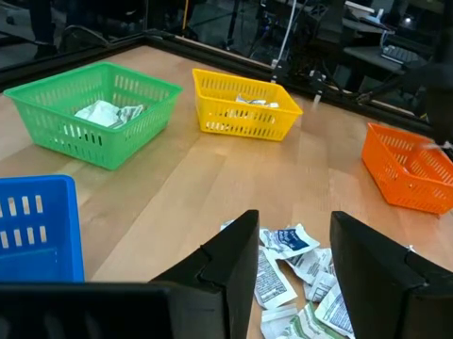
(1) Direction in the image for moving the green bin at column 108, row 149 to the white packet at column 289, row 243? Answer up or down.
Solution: Down.
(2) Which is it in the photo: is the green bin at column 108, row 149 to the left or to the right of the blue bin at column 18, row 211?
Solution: Right.
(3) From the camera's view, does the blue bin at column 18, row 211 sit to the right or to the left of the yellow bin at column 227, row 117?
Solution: Left.
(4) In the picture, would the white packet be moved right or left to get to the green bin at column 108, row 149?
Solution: Left.
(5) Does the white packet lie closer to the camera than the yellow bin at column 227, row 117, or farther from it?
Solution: Closer.
